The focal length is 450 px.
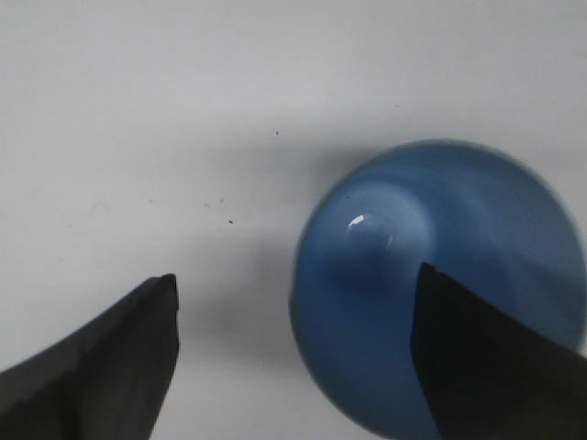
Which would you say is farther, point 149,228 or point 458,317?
point 149,228

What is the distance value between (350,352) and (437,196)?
0.225ft

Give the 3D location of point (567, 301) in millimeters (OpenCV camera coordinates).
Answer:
(84, 31, 140)

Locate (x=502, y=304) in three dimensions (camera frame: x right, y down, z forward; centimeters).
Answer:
(7.0, 3.6, 15.3)

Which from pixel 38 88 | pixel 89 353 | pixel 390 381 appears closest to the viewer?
pixel 89 353

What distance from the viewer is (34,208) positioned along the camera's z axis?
189mm

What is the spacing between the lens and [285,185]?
0.192 m

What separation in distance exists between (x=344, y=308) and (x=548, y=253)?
0.079 metres

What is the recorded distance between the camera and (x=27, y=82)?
7.37 inches

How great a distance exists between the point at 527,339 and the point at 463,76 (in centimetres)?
13.9

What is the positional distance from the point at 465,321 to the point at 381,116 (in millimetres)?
117

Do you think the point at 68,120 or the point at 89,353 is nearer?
the point at 89,353

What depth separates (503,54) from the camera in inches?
7.60

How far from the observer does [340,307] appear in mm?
188

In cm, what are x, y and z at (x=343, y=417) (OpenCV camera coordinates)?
(2.2, 9.6, 19.9)

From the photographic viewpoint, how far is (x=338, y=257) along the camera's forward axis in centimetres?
19.4

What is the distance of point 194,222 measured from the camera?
7.55 inches

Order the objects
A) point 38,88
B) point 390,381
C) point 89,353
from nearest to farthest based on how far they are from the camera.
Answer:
point 89,353
point 390,381
point 38,88

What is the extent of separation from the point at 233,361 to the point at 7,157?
128mm

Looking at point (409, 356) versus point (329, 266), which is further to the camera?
point (329, 266)

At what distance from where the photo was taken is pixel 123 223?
0.191 meters

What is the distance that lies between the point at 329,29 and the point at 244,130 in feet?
0.182

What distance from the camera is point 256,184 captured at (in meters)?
0.192
